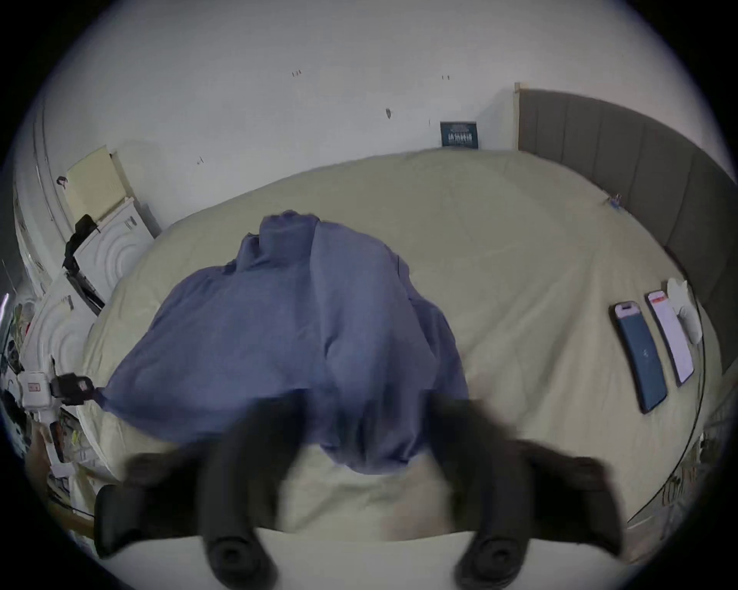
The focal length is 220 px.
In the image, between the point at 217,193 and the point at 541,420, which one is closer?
the point at 541,420

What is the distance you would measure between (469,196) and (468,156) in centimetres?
38.0

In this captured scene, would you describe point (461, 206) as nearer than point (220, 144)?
Yes

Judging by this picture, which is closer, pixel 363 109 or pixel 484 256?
pixel 484 256

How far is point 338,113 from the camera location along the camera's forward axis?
2.315 feet

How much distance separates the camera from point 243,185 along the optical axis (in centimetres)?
90.8

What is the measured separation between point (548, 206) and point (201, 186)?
1460 mm

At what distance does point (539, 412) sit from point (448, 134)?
1.049m

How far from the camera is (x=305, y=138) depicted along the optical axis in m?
0.777

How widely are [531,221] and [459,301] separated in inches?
9.27

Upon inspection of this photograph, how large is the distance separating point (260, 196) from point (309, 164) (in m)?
0.306

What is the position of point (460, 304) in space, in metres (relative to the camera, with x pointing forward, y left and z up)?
(0.224, -0.099, -0.010)

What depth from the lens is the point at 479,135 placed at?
74.5 cm

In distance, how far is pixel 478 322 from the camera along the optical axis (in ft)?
0.674

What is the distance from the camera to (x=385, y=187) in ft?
1.586

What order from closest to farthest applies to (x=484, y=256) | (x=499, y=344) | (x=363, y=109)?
(x=499, y=344)
(x=484, y=256)
(x=363, y=109)

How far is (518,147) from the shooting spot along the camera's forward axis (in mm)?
681

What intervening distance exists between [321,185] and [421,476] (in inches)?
27.70

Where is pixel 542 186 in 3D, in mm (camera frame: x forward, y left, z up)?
(373, -416, 260)

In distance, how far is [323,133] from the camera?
0.769m

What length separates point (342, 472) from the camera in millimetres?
144

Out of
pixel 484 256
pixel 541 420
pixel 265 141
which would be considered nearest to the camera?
pixel 541 420

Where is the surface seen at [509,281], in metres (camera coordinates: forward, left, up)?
(0.229, -0.169, 0.017)
